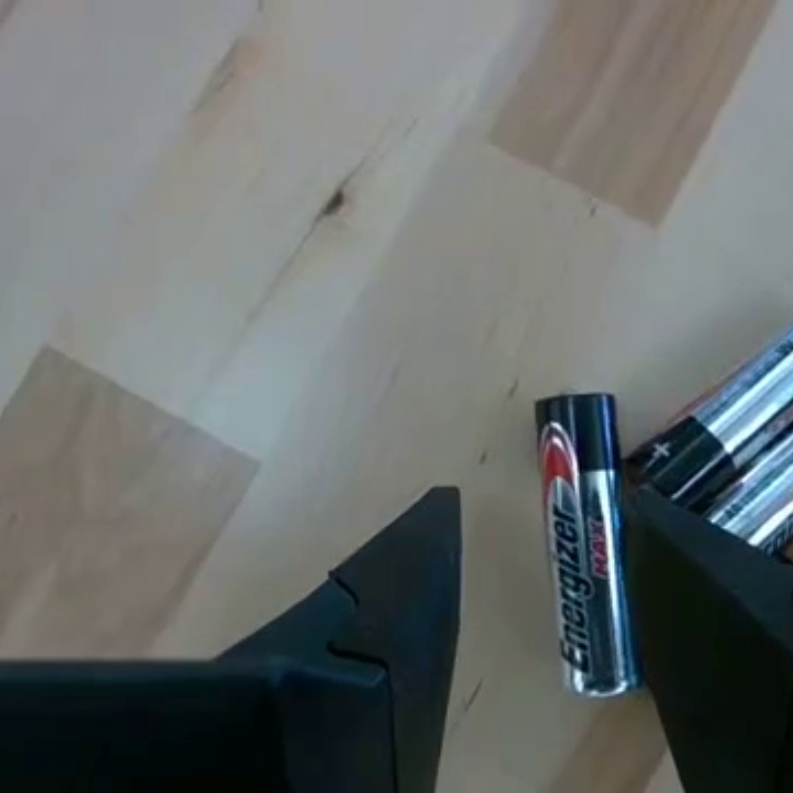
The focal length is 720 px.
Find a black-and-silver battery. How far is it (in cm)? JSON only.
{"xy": [582, 540], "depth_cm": 11.6}
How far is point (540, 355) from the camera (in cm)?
13.3
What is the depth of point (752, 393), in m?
0.121
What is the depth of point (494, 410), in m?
0.131
